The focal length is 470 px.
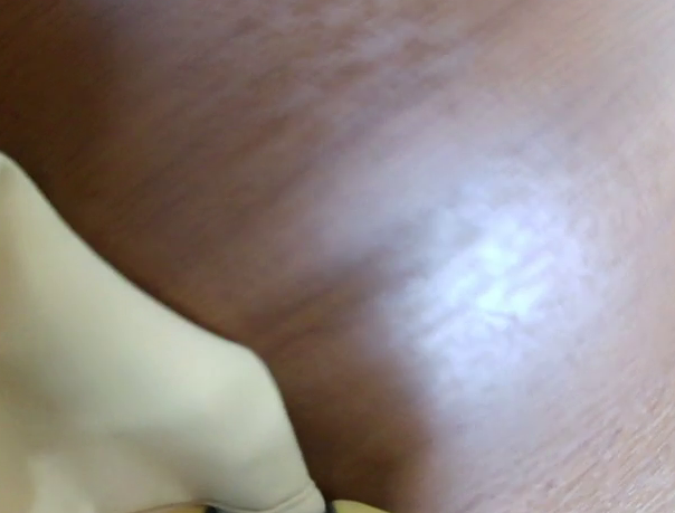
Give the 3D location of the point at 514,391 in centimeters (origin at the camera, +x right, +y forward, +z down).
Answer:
(3.5, 8.2, 2.5)

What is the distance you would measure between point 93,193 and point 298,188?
3.4 cm

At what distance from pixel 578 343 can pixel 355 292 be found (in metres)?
0.046

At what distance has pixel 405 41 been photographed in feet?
0.222

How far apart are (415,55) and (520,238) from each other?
0.113 feet

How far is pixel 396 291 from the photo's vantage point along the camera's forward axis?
7.7 centimetres

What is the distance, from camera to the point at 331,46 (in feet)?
0.220

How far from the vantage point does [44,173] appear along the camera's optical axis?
0.068 metres

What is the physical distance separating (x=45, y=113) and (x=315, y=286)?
5.5 centimetres

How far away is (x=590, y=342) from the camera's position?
81 millimetres

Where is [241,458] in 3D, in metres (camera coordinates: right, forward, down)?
(-0.016, 0.073, 0.034)

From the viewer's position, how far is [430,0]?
0.066m

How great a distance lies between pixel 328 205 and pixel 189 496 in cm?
5.7

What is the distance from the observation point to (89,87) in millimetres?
66

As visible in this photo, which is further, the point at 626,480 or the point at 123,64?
the point at 626,480

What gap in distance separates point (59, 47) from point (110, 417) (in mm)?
66

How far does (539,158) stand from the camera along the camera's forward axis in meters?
0.073

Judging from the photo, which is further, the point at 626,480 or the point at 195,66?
the point at 626,480

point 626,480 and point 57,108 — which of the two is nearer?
point 57,108

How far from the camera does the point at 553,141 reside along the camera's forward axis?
0.238 feet

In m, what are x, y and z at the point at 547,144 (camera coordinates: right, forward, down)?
(0.036, 0.072, -0.019)
